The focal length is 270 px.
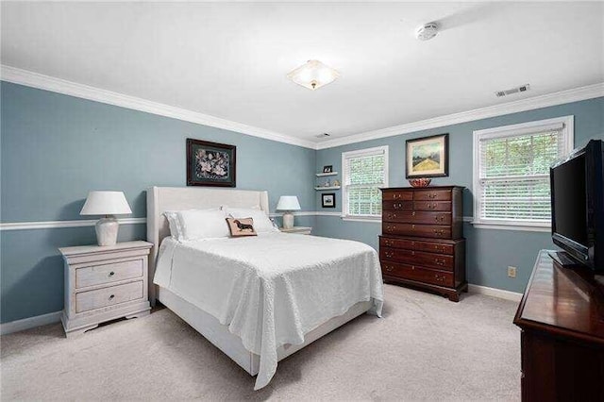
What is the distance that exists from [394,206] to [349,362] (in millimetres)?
2498

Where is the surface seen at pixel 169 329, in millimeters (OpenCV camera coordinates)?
(-1294, 1257, 2596)

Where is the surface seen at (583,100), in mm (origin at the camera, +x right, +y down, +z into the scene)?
(3104, -1108, 2932)

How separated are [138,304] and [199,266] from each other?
1.09 meters

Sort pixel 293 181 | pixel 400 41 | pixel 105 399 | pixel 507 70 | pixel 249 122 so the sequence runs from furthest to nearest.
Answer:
pixel 293 181
pixel 249 122
pixel 507 70
pixel 400 41
pixel 105 399

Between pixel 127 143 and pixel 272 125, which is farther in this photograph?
pixel 272 125

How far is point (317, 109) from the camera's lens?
3646mm

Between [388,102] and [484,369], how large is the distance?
2867mm

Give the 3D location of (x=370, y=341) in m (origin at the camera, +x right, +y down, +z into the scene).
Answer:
(0.61, 1.25, 2.37)

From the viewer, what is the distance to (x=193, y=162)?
3803mm

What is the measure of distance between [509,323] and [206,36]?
3821 millimetres

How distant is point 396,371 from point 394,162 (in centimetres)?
328

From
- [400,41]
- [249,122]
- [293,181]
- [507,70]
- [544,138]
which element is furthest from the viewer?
[293,181]

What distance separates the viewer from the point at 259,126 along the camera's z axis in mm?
4477

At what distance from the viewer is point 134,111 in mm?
3271

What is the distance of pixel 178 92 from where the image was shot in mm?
3051

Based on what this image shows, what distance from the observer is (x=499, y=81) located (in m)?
2.75

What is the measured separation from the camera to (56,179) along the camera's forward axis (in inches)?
109

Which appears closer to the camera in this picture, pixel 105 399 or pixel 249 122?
pixel 105 399

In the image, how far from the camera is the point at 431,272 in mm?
3545

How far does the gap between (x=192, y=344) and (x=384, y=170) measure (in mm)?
3765

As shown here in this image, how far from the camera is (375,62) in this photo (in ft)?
7.82
